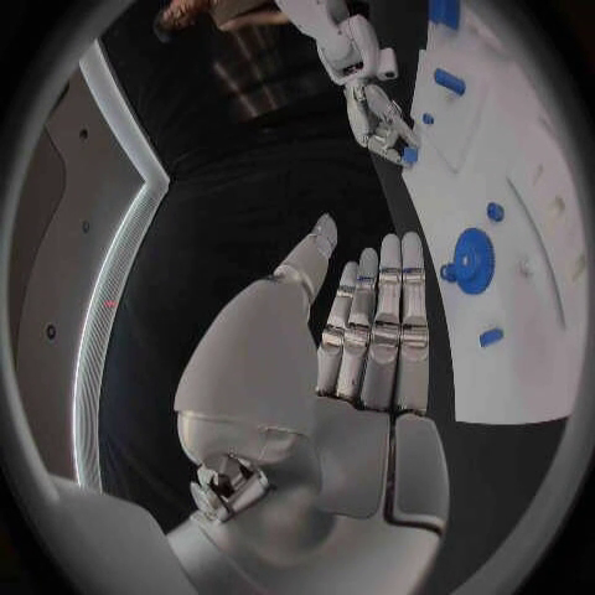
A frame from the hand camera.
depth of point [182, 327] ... 63 centimeters
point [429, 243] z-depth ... 21 centimeters
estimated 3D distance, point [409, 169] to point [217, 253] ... 79 centimeters
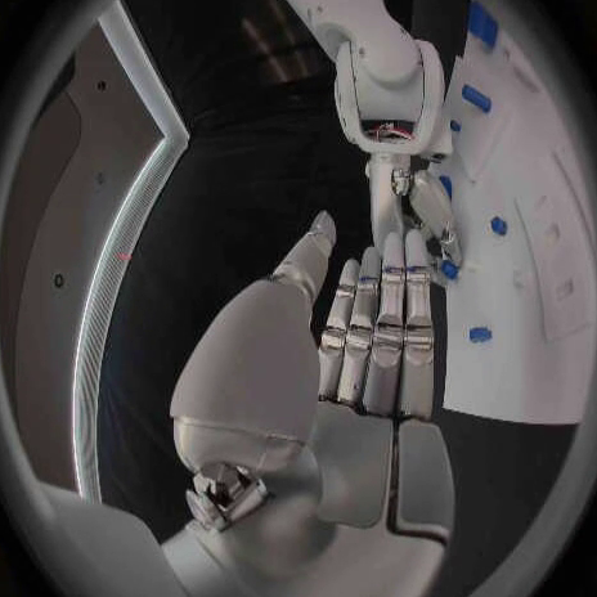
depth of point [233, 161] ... 95 centimeters
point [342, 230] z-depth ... 68 centimeters
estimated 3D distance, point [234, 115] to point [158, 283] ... 119 centimeters
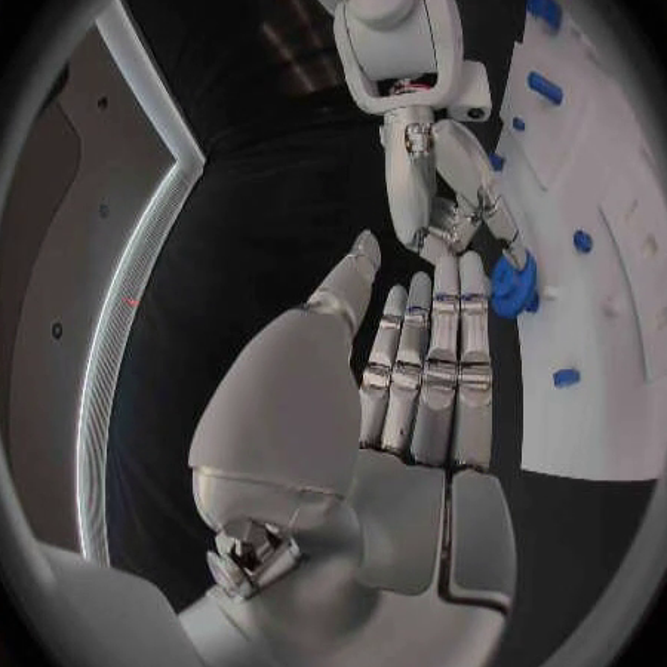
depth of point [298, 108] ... 103 centimeters
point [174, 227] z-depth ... 102 centimeters
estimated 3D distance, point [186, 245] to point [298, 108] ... 100 centimeters
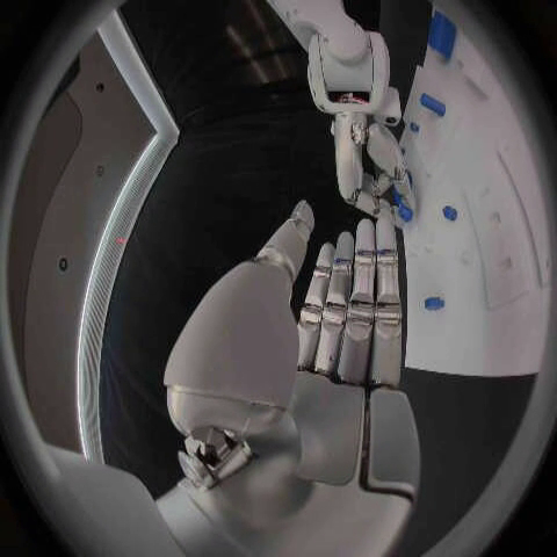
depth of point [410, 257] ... 21 centimeters
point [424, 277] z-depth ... 18 centimeters
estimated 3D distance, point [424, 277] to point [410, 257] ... 5 centimeters
